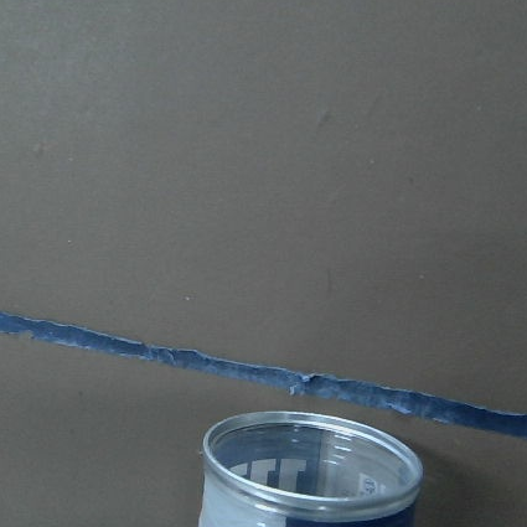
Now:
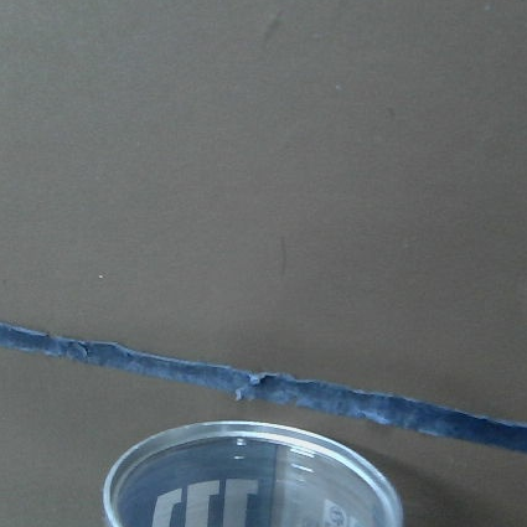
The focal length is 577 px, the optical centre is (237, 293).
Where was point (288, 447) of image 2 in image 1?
[332, 432]
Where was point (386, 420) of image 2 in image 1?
[407, 411]
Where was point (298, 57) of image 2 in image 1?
[342, 140]
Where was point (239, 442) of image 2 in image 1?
[295, 428]
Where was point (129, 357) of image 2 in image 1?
[207, 361]
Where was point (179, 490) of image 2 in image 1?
[245, 464]
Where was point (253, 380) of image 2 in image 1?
[304, 379]
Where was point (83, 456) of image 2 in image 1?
[166, 441]
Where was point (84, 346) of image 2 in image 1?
[172, 352]
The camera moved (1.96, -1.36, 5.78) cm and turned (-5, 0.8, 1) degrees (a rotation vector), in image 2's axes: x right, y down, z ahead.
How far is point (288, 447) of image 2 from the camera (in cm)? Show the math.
Same point in image 1: (332, 432)
Lens distortion: small
With the camera's turn undone = (332, 432) rotated by (5, -0.8, -1) degrees = (324, 378)
Disparity in y = 378 - 447 = -69 px
Pixels from centre = 378 - 293 = 85 px
Depth = (focal length * move down - pixels from centre * move ahead) / disparity = (577 * (-1.36) - 85 * 5.78) / (-69) = (-784.72 - 491.3) / (-69) = -1276.02 / (-69) = 18.5 cm
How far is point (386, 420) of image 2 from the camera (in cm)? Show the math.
Same point in image 1: (407, 411)
Lens distortion: small
With the camera's turn undone = (407, 411) rotated by (5, -0.8, -1) degrees = (398, 356)
Disparity in y = 356 - 420 = -64 px
Pixels from centre = 356 - 293 = 63 px
Depth = (focal length * move down - pixels from centre * move ahead) / disparity = (577 * (-1.36) - 63 * 5.78) / (-64) = (-784.72 - 364.14) / (-64) = -1148.86 / (-64) = 18.0 cm
